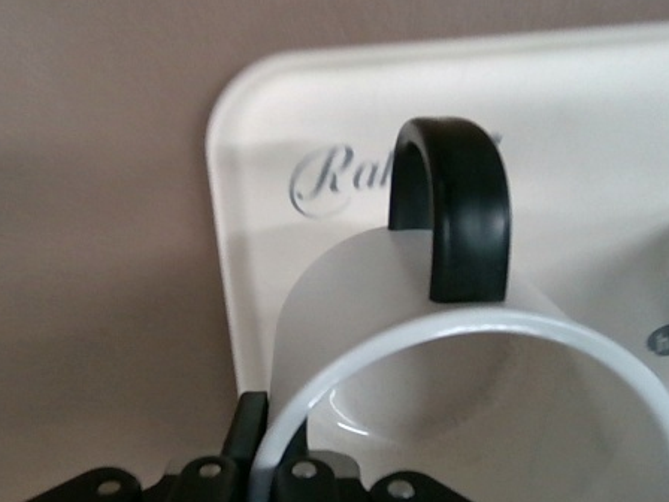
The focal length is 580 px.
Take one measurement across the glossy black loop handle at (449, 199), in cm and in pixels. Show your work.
Actual size ≈ 4.1 cm
Edge pixels: (449, 118), (449, 302)
Size in pixels = 302 - 118 = 184 px
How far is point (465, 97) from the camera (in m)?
0.226
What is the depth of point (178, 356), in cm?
24.2
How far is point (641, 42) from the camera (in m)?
0.229
